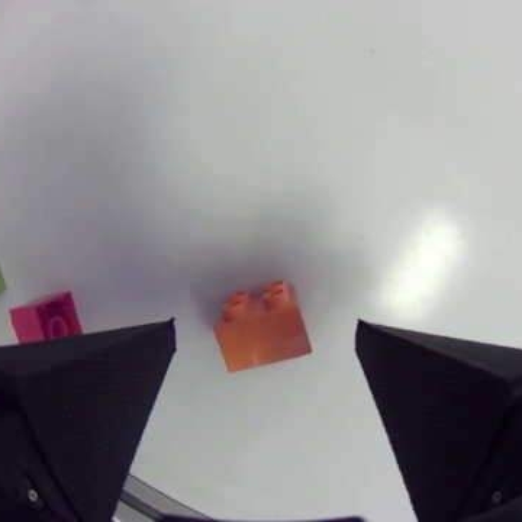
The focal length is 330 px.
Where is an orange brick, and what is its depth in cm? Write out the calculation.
Position in the image: (261, 334)
Opposite edges: (216, 338), (300, 315)
Span in pixels = sqrt((300 - 216)**2 + (338 - 315)**2) = 87 px
Actual span ~ 3.1 cm
Distance = focal length * actual span / span in pixels = 330 * 3.1 / 87 = 11.8 cm
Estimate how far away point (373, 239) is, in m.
0.140
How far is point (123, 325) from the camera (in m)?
0.147
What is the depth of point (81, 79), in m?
0.136
